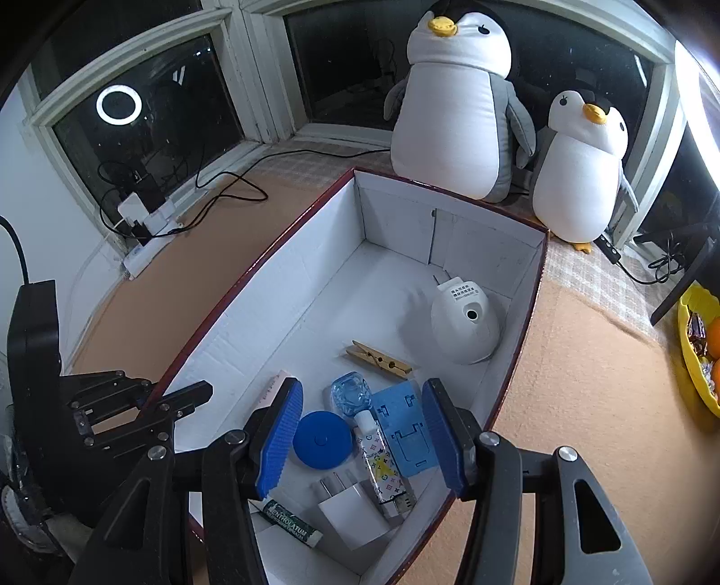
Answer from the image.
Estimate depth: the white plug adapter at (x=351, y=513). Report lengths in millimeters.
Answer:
165
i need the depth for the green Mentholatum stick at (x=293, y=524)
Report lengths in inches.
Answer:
6.6
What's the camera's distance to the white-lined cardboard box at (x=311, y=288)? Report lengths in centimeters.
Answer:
27.7
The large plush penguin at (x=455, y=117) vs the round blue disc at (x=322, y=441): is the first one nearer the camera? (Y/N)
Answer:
N
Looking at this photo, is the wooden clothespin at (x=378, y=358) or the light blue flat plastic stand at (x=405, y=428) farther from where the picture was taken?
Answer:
wooden clothespin
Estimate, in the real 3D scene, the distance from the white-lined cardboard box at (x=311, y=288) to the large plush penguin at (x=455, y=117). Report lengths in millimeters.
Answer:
257
